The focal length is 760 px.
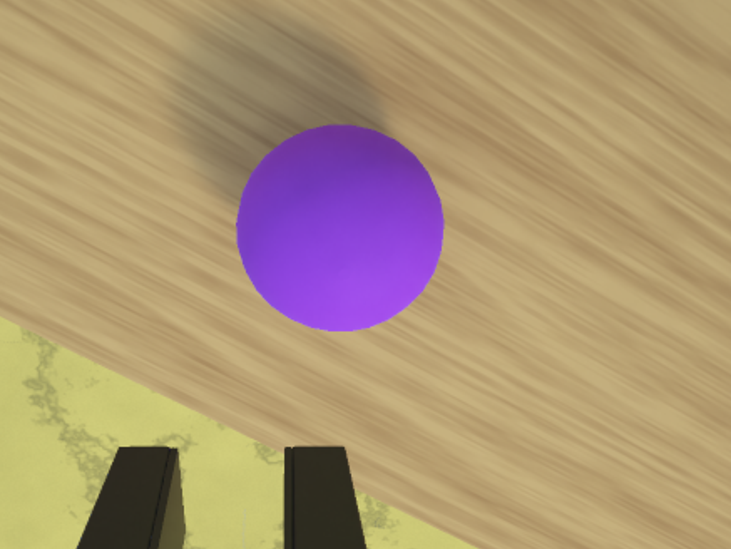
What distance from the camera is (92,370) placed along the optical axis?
0.847 ft

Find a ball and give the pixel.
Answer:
[340,228]

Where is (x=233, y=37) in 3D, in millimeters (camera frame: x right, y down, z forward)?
(-38, -68, 212)

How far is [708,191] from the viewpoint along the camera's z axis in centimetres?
24.6

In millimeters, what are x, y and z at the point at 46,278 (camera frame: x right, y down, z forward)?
(-106, 1, 241)

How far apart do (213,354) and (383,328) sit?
2.33 inches

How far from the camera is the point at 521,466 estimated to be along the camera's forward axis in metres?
0.29

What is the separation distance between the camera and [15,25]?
205 millimetres

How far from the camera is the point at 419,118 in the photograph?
0.23 metres

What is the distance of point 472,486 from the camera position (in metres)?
0.29

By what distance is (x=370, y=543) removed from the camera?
0.30 meters

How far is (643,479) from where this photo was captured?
0.30m
